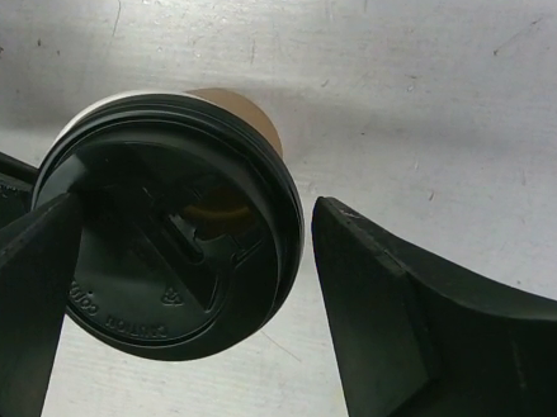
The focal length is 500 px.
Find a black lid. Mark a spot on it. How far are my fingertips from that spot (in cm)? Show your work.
Where the fingertips would meet: pixel (194, 207), depth: about 14.9 cm
Black lid: pixel (190, 247), depth: about 14.5 cm
Forward = object depth - fingertip depth = 14.5 - 14.9 = -0.4 cm
Right of the fingertips: about -0.1 cm
Down from the fingertips: about 1.1 cm
Distance = sqrt(forward^2 + right^2 + down^2) = sqrt((-0.4)^2 + (-0.1)^2 + 1.1^2) = 1.2 cm
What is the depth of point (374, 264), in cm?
9.6
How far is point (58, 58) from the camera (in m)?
0.255
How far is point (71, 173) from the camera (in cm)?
14.6
